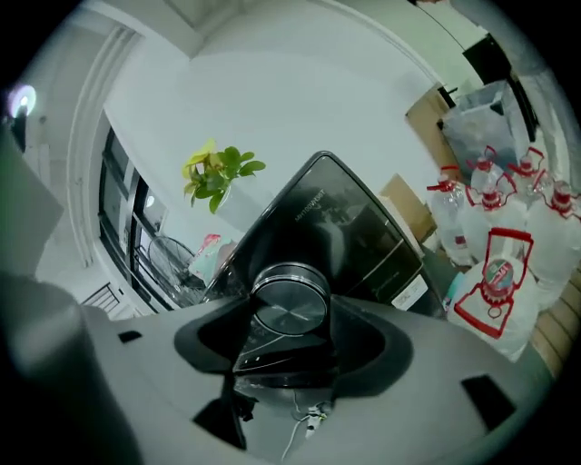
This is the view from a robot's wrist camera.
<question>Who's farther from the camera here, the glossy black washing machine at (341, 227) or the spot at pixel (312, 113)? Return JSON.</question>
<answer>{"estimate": "spot at pixel (312, 113)"}</answer>
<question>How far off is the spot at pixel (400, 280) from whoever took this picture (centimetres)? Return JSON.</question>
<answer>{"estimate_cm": 9.9}</answer>
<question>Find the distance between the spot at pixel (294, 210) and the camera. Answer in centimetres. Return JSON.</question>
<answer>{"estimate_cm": 9.8}</answer>
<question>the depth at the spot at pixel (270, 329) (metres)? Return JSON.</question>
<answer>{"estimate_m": 0.100}</answer>
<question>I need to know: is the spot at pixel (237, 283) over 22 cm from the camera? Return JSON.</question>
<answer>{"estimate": false}</answer>
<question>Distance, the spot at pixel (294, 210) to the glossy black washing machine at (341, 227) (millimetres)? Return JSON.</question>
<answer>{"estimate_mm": 37}</answer>
